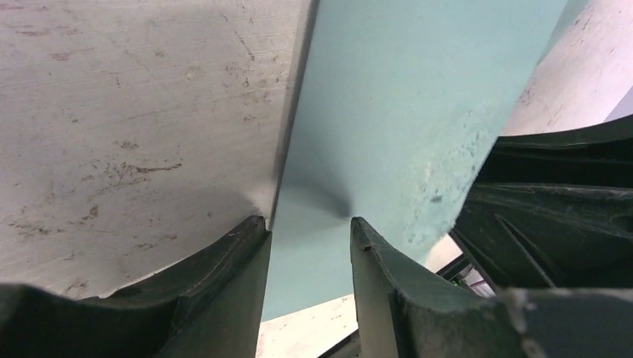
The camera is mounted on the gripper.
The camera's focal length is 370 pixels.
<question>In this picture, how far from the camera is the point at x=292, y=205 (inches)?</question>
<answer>6.1 inches, roughly.</answer>
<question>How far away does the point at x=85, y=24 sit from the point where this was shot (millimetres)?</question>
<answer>About 72 millimetres from the camera.</answer>
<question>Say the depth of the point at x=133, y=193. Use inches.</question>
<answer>Close to 4.1 inches.</answer>
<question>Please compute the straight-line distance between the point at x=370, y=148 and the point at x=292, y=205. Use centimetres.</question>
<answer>Roughly 4.0 centimetres.</answer>
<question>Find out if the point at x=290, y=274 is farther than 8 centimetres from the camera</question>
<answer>Yes</answer>
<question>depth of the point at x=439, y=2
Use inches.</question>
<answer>Depth: 4.8 inches.</answer>
